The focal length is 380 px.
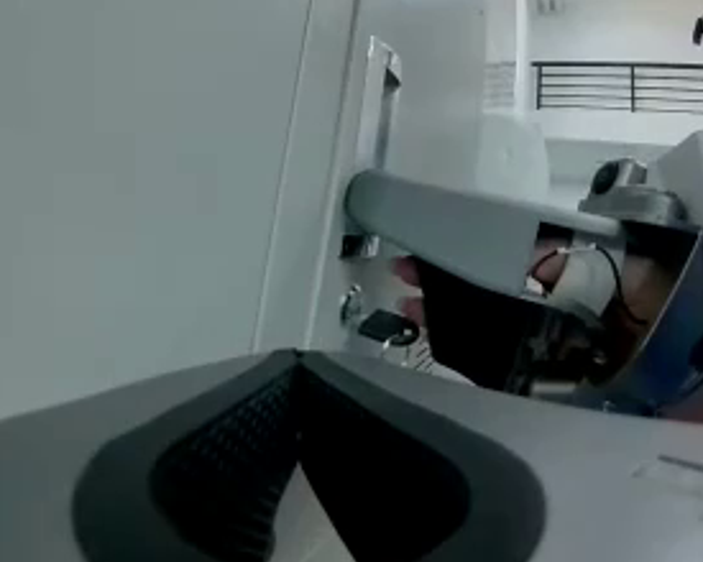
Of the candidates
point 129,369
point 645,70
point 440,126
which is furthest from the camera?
point 645,70

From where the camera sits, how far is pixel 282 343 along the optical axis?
6.19 inches

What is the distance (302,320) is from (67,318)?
0.325ft

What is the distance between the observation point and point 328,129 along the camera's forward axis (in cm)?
14.7

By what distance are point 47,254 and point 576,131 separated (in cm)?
611.6

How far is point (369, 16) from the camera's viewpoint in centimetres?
15.4

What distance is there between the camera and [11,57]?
0.05 meters

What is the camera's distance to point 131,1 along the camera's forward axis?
0.06 metres

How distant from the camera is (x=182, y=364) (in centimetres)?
11.3

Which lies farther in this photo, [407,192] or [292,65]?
[407,192]

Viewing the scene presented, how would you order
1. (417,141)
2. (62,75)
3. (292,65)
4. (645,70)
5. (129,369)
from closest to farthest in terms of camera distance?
(62,75), (129,369), (292,65), (417,141), (645,70)

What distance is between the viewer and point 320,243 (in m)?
0.16

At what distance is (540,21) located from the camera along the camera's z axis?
15.423 ft

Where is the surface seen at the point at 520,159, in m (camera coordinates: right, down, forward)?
(0.205, -0.136, 0.433)

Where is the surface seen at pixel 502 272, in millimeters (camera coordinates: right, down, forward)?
(57, -2, 145)

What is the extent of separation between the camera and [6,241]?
60 mm

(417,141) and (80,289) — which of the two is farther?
(417,141)

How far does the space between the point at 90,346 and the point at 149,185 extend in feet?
0.14

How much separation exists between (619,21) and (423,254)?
654.3 centimetres

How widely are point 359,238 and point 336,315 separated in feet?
0.13

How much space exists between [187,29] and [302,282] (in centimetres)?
10.5

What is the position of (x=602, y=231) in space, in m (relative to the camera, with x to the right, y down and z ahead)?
(0.096, -0.014, 0.138)

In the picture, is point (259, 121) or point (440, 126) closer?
point (259, 121)
